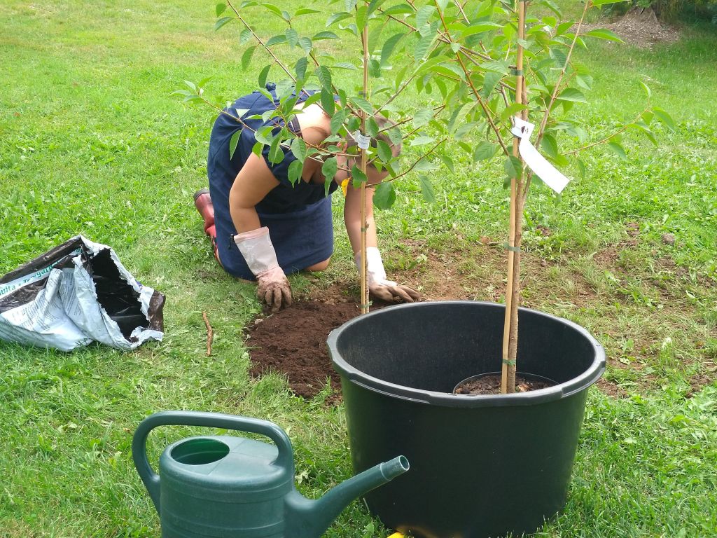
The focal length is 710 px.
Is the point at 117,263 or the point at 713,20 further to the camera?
the point at 713,20

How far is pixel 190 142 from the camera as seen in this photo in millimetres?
5676

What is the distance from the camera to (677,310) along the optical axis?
3.21 meters

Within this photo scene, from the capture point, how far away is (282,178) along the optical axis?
3021mm

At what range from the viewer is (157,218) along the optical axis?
14.0 ft

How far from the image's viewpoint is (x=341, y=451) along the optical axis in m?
2.25

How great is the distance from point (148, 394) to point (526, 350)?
4.39ft

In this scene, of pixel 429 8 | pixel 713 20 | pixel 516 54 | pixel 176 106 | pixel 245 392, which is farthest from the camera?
pixel 713 20

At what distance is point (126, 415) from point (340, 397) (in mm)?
748

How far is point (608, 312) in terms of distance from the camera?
3.24m

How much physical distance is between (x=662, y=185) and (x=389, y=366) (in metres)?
3.16

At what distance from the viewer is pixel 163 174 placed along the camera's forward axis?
5.04 metres

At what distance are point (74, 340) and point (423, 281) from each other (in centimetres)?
163

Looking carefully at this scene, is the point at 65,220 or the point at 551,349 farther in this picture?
the point at 65,220

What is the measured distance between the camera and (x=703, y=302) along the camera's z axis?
10.7 ft

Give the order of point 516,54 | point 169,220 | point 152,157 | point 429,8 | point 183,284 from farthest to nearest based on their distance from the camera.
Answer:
point 152,157, point 169,220, point 183,284, point 516,54, point 429,8

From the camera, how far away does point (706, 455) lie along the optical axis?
7.22 ft

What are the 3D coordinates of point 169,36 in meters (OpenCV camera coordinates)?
(-3.03, -3.74, 11.43)

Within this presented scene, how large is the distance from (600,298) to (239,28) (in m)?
10.9

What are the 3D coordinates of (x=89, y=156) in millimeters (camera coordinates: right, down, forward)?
(-1998, -836, 5297)

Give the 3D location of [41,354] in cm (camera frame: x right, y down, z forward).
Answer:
(-123, 33, 277)

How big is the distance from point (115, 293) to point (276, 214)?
0.88m
